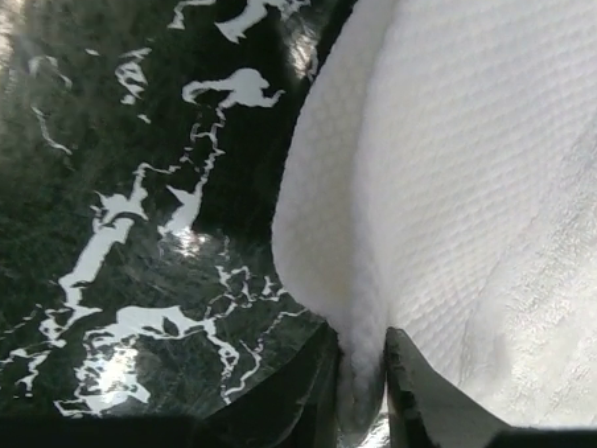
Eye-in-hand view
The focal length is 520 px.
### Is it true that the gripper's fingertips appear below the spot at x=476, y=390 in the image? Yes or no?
no

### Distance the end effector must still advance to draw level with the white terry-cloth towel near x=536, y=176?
2.0 inches

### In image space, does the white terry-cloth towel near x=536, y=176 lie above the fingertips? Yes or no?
yes

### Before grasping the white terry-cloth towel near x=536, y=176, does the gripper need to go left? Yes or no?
no

